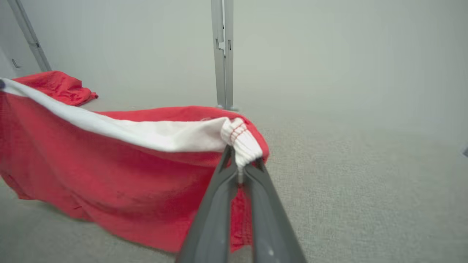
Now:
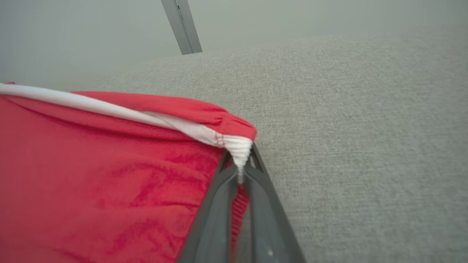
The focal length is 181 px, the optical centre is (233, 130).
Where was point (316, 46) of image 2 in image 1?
[309, 130]
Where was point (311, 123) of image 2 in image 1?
[294, 171]
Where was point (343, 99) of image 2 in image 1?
[313, 163]
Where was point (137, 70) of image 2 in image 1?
hidden
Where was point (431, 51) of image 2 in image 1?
[372, 148]
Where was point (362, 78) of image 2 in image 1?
[326, 155]
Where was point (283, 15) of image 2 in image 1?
[296, 95]
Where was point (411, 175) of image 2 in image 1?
[331, 201]
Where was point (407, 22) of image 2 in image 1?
[388, 119]
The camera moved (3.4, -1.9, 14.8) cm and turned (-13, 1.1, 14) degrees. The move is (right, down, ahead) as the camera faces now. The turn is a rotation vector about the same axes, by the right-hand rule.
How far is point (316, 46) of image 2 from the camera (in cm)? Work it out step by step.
Same point in image 1: (309, 130)
Lens distortion: small
Corrected for the turn = (309, 130) rotated by (13, -1.1, -14) degrees = (300, 70)
Shift in y = 70 − 46 = 24 px
Pixels from centre = 70 − 130 = -60 px
Depth = (focal length × move down − pixels from centre × move ahead) ÷ shift = (181 × (-1.9) − (-60) × 14.8) ÷ 24 = (-343.9 − (-888)) ÷ 24 = 544.1 ÷ 24 = 22.7 cm
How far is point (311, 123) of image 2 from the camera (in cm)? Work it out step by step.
Same point in image 1: (294, 171)
Lens distortion: small
Corrected for the turn = (294, 171) rotated by (13, -1.1, -14) degrees = (292, 114)
Shift in x = 292 − 311 = -19 px
Pixels from centre = 292 − 233 = 59 px
Depth = (focal length × move right − pixels from centre × move ahead) ÷ shift = (181 × 3.4 − 59 × 14.8) ÷ (-19) = (615.4 − 873.2) ÷ (-19) = -257.8 ÷ (-19) = 13.6 cm
